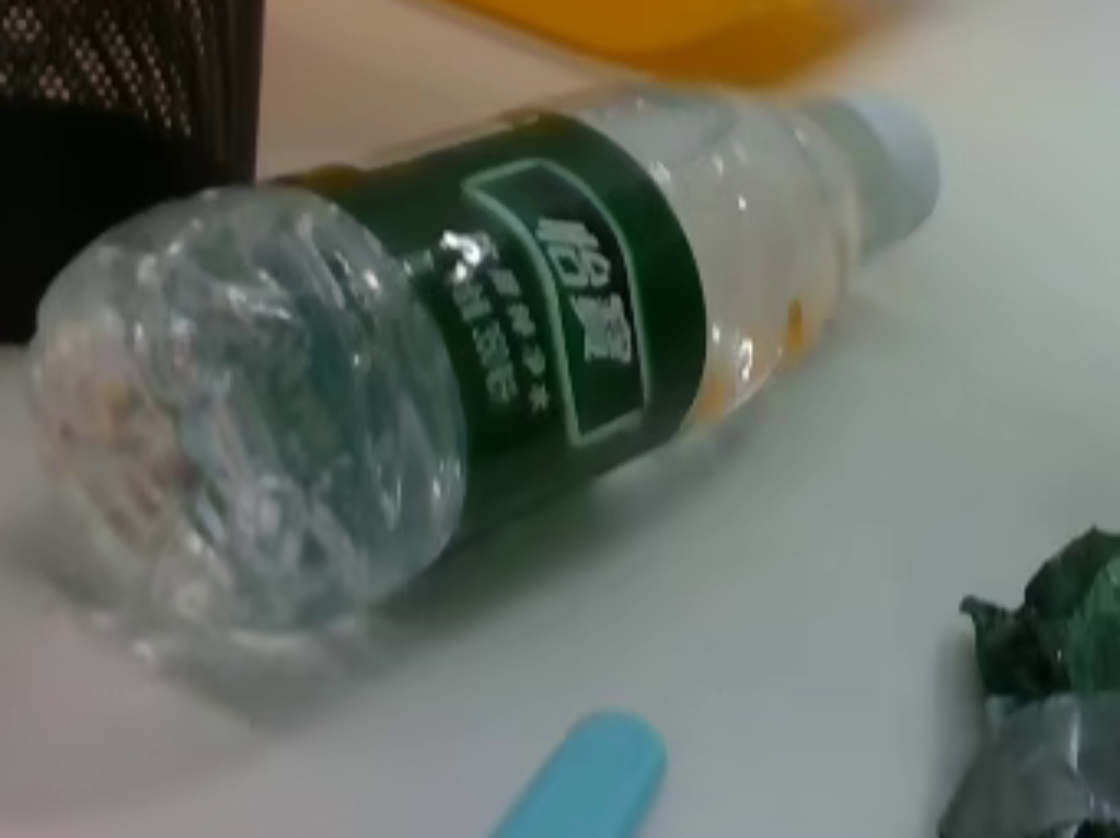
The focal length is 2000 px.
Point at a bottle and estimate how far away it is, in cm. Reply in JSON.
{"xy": [313, 376], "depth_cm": 25.0}
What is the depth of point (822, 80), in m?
0.512
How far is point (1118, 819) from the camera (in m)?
0.265
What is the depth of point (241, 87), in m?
0.347
